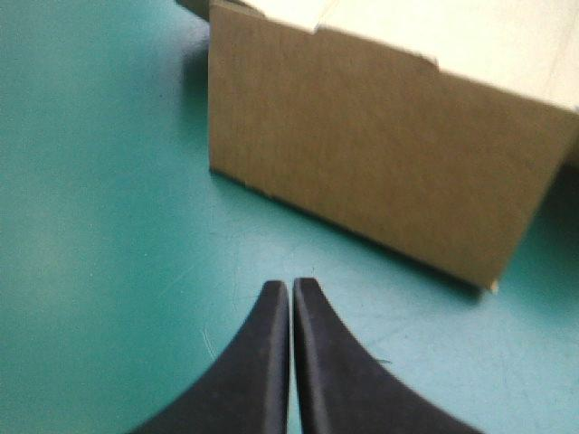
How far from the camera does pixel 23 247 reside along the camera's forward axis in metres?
0.262

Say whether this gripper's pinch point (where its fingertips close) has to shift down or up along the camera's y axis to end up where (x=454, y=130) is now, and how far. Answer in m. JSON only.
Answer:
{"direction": "up", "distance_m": 0.060}

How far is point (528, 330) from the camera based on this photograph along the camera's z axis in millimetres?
240

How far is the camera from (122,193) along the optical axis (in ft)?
0.935

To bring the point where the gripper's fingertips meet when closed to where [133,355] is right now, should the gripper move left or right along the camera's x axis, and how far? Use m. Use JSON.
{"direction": "left", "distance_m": 0.079}

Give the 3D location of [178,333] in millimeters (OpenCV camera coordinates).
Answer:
(-56, 73, 236)

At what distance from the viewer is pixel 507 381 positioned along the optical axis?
0.225 metres

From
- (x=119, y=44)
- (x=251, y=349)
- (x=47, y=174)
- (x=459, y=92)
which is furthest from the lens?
(x=119, y=44)

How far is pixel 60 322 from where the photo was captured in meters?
0.238

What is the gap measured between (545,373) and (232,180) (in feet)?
0.670

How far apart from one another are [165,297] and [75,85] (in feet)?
0.629

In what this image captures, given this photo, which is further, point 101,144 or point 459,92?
point 101,144

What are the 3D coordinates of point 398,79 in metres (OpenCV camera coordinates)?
(0.050, -0.052, 0.200)

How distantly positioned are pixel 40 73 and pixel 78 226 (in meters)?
0.150

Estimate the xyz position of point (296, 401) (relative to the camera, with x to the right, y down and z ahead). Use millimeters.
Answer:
(5, 100, 218)

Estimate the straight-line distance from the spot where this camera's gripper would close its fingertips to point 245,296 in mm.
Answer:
132

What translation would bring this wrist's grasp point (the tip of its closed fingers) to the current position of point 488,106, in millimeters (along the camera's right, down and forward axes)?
(83, -69, 69)

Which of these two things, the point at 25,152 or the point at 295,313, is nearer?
the point at 295,313

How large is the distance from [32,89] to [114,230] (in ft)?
0.488

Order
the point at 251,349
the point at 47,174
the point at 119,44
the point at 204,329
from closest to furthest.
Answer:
the point at 251,349, the point at 204,329, the point at 47,174, the point at 119,44

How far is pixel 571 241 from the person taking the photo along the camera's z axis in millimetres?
272

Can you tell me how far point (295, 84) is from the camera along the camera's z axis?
0.745 feet

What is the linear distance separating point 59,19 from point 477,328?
39.7cm

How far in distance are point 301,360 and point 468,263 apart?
0.179 meters

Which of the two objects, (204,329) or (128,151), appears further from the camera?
(128,151)

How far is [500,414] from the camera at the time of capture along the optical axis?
0.710 ft

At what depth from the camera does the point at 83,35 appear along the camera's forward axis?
375 mm
